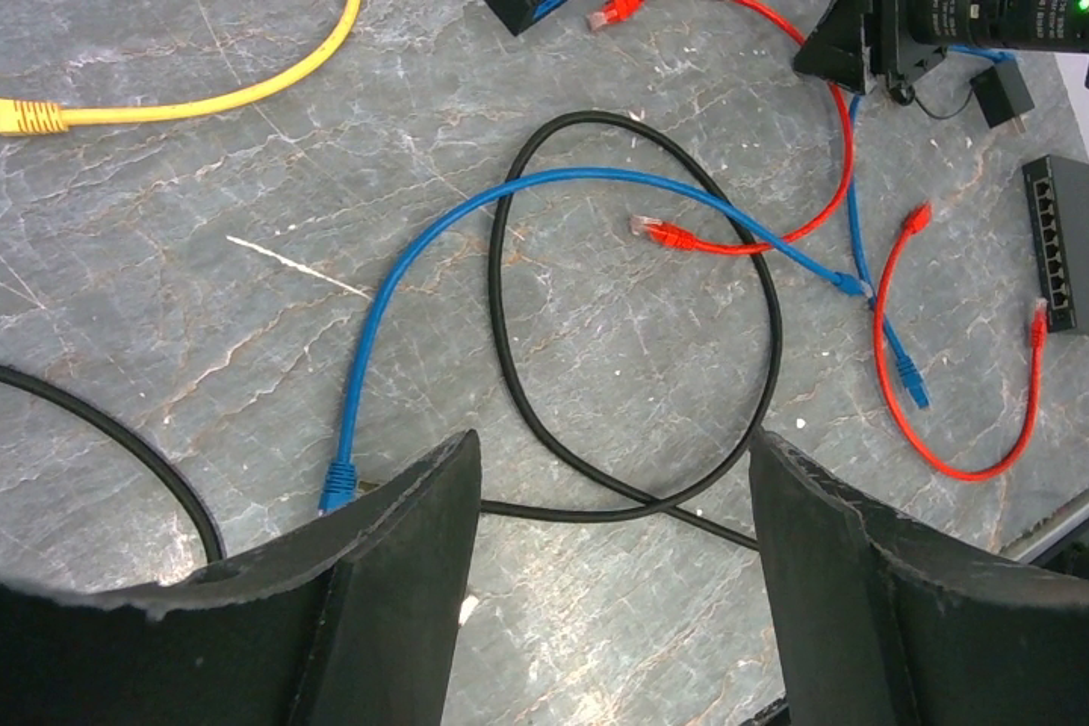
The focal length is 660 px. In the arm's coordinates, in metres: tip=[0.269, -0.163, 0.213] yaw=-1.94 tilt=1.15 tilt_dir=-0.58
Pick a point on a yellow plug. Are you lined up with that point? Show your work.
Yellow plug: pixel (6, 117)
Spot straight below the gripper: (449, 482)
Offset right in the image ≈ -0.189 m
Offset up in the image ≈ 0.144 m
Image right, in the arm's axes = (cos(yaw), sin(yaw)) = (cos(-1.94), sin(-1.94)) = (-0.361, -0.933)
Image up, in the arm's axes = (-sin(yaw), cos(yaw)) = (0.933, -0.361)
Move = offset right × image right + offset up × image up = -0.189 × (-0.361, -0.933) + 0.144 × (0.933, -0.361) = (0.203, 0.124) m
Target = tip + move = (0.269, -0.163) + (0.203, 0.124) = (0.472, -0.039) m
Length of the move = √(0.203² + 0.124²) = 0.238 m
Lined up (within 0.02 m)? 0.238 ≥ 0.02, so no
